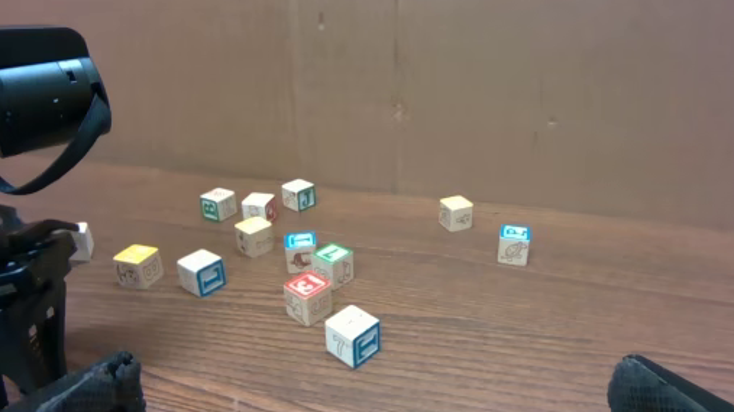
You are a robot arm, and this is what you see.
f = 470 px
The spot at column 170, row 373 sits 358 mm from the camera.
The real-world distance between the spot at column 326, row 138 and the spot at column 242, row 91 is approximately 139 mm.
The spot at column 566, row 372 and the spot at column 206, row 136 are 597 mm apart.
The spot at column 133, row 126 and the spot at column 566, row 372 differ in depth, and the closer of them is the spot at column 566, row 372.
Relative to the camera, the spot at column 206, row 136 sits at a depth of 728 mm.
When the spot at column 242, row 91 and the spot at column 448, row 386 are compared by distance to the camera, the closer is the spot at column 448, row 386.
